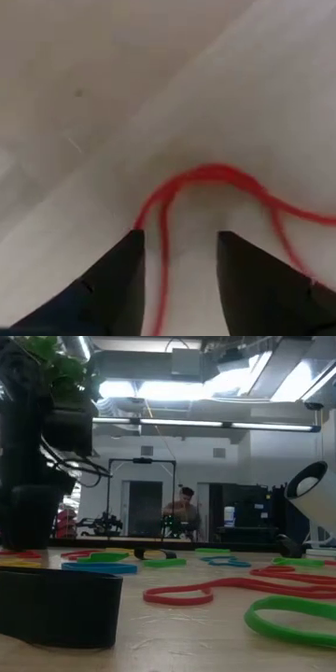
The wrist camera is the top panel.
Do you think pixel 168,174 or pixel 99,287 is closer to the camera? Pixel 99,287
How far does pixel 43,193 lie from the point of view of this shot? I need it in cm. About 10.8 centimeters
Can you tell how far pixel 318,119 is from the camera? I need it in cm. About 10.1 centimeters
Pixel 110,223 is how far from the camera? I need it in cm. About 10.9 centimeters
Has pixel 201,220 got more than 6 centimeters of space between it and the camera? Yes
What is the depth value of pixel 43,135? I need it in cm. About 10.4 centimeters
